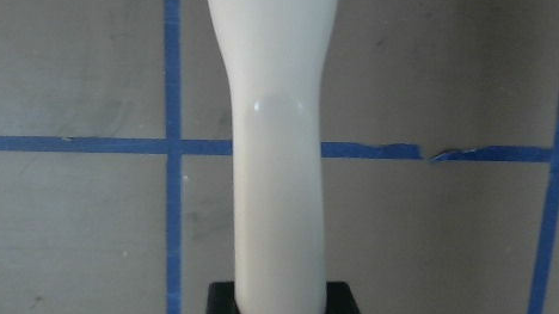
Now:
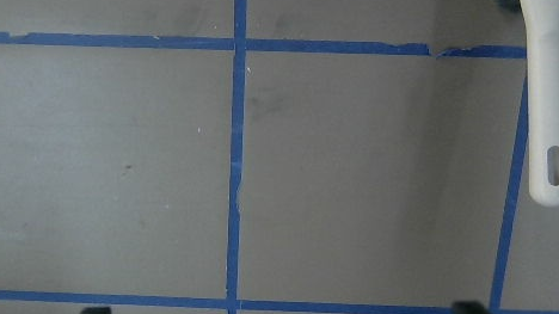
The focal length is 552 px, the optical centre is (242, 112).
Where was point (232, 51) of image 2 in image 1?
[164, 155]
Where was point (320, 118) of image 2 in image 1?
hidden
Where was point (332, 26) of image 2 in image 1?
hidden
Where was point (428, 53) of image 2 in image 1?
[418, 156]
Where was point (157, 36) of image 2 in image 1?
[66, 136]
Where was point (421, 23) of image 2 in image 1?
[409, 118]
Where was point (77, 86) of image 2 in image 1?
out of view
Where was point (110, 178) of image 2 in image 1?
[15, 312]
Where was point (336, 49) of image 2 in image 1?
hidden
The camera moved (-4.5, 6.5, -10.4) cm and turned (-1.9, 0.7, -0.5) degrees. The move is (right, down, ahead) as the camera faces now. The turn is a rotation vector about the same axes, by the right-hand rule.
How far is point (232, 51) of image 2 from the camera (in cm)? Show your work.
Match in image 1: (164, 155)
Lens distortion: small
Corrected for the turn = (164, 155) rotated by (1.9, -0.7, 0.5) degrees = (157, 136)
Parallax in y = 136 - 51 = 85 px
Pixels from centre = 136 - 112 = 24 px
Depth = (focal length * move down - pixels from centre * move ahead) / parallax = (552 * 6.5 - 24 * (-10.4)) / 85 = (3588 - (-249.6)) / 85 = 3837.6 / 85 = 45.1 cm
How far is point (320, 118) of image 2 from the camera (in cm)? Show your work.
Match in image 1: hidden, so can't triangulate
Depth by eye ~ 46.4 cm
